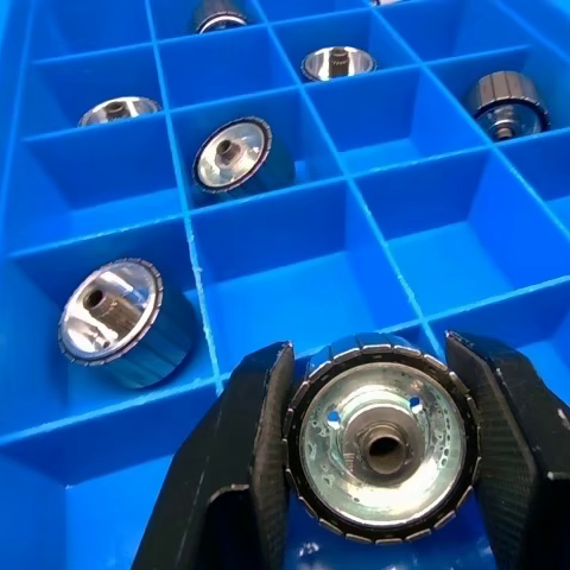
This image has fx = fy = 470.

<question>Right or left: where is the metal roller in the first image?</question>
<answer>left</answer>
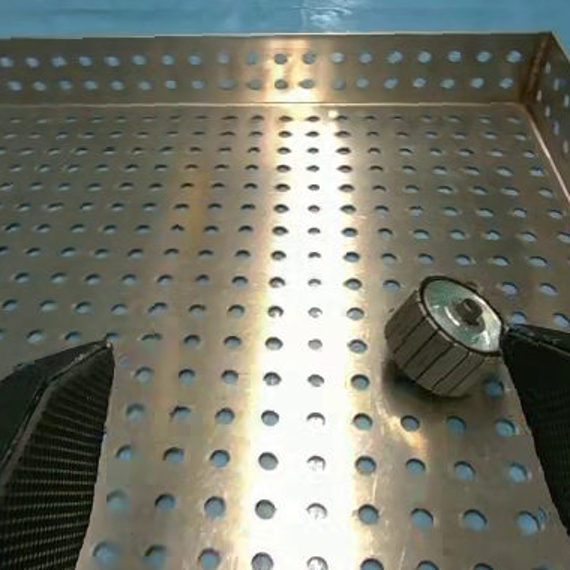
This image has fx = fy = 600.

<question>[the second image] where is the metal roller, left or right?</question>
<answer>right</answer>
